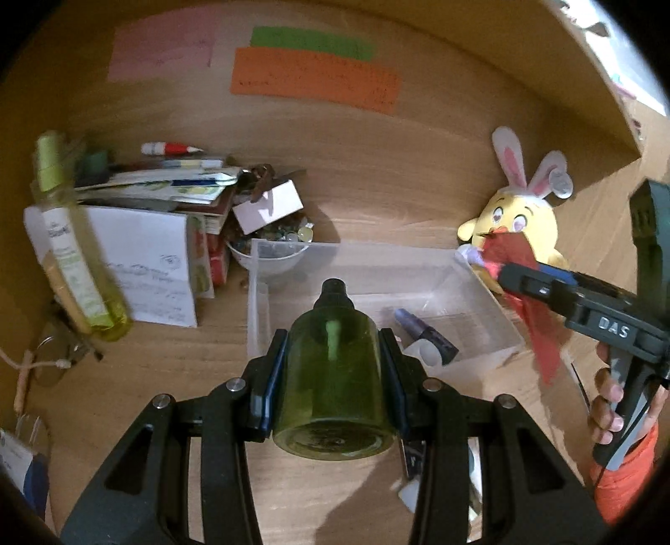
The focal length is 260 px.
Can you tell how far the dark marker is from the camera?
It's 10.6 inches away.

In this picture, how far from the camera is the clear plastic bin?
13.8 inches from the camera.

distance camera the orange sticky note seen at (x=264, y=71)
The orange sticky note seen at (x=264, y=71) sits about 8.8 inches away.

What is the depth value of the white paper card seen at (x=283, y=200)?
10.6 inches, roughly.

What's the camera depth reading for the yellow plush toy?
The camera is 12.3 inches from the yellow plush toy.

